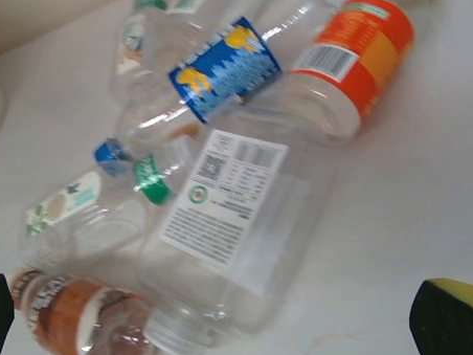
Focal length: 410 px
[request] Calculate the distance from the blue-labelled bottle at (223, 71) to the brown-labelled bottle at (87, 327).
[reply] 20.0 centimetres
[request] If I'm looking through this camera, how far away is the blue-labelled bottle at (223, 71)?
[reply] 31.2 centimetres
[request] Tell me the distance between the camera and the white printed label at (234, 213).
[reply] 25.2 centimetres
